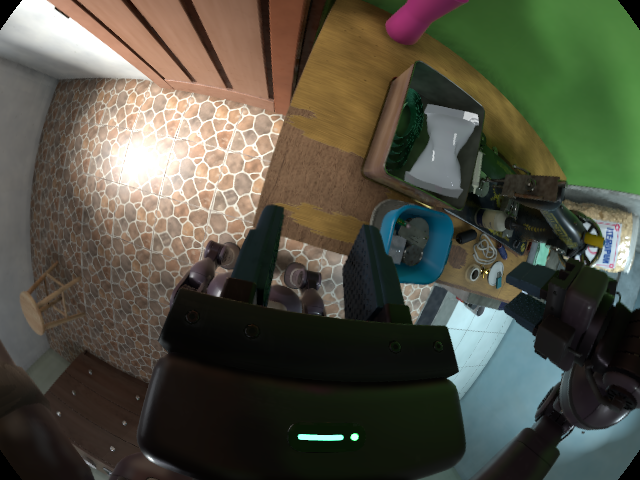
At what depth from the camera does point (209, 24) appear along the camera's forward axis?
339 mm

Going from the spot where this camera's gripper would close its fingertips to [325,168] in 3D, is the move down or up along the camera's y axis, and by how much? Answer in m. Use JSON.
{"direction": "up", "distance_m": 0.112}

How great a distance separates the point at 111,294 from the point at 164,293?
1.492ft

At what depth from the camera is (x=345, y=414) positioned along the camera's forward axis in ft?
0.150

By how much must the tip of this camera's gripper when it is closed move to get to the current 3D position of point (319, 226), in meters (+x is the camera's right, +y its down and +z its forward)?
(0.001, -0.022, 0.235)

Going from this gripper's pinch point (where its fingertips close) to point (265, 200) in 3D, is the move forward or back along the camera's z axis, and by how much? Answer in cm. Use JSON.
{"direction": "forward", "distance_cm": 21.2}

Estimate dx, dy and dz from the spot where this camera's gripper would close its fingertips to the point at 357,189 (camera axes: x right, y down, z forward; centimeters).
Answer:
(6.2, -8.2, 23.2)

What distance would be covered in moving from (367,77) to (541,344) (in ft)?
1.440

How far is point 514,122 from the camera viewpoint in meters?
0.386

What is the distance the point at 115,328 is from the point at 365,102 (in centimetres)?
186.1

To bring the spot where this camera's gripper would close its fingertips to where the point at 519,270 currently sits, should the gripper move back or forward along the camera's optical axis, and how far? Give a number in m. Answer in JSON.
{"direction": "forward", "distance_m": 0.053}

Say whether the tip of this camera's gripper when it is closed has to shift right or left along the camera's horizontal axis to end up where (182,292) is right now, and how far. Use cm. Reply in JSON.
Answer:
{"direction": "left", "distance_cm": 4.0}

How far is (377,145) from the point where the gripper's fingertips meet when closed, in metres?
0.250

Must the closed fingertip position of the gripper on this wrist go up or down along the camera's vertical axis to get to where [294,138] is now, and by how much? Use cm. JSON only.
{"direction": "up", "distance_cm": 15.6}

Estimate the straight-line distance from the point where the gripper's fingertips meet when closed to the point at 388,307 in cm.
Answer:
6.2

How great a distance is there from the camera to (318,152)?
1.117 feet

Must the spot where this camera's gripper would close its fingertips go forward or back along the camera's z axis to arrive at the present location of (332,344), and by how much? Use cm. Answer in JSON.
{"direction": "back", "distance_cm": 7.0}

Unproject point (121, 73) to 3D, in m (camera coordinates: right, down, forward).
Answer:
(-1.092, -0.916, 0.684)

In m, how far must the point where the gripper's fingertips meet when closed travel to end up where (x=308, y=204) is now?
0.232

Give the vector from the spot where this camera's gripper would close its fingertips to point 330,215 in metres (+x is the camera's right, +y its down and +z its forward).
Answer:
(0.019, -0.039, 0.234)
